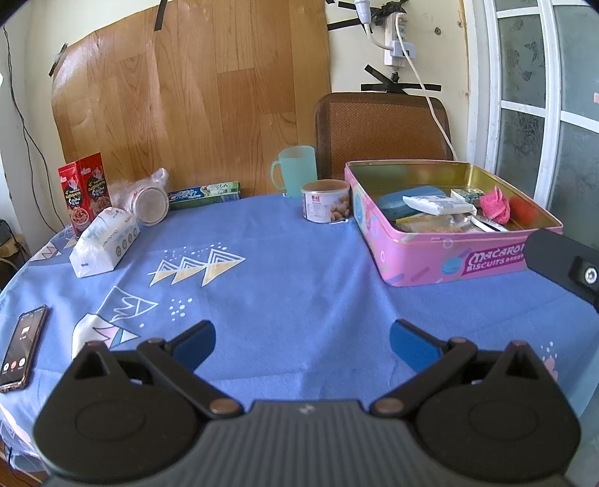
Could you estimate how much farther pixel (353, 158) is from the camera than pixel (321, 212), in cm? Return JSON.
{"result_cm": 18.0}
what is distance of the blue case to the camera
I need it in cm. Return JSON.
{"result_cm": 41.7}
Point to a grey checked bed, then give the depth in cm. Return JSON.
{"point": null, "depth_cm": null}
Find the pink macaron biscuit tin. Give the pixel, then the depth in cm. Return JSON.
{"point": [431, 259], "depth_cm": 28.2}
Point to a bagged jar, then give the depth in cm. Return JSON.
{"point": [150, 200], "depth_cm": 51.4}
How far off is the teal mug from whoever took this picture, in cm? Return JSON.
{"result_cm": 57.1}
